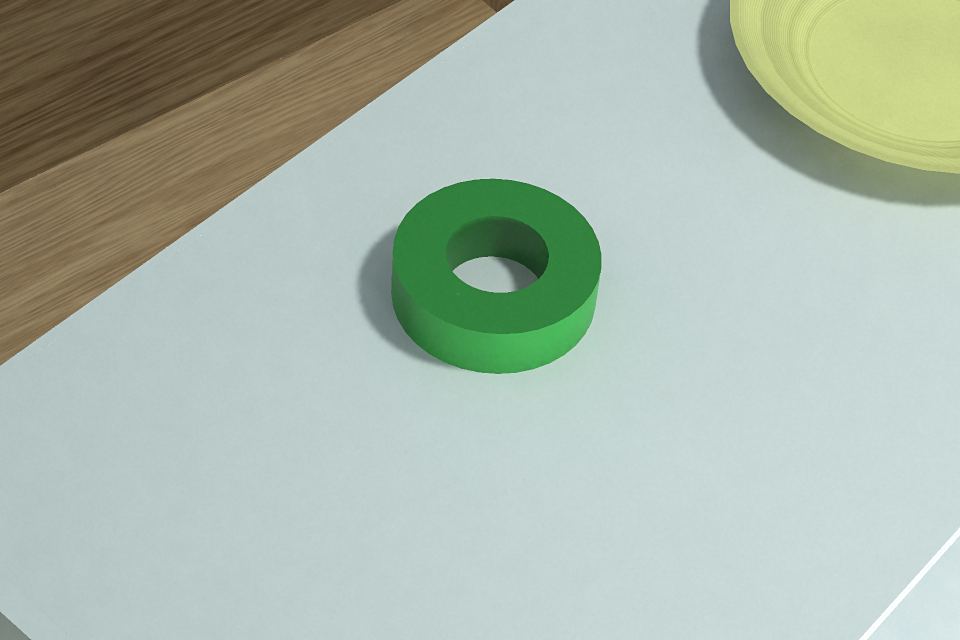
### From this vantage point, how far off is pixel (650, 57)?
70.5 centimetres

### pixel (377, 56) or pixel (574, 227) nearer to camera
pixel (574, 227)

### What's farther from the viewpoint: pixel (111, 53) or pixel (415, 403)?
pixel (111, 53)

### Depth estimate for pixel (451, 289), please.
60.3 centimetres

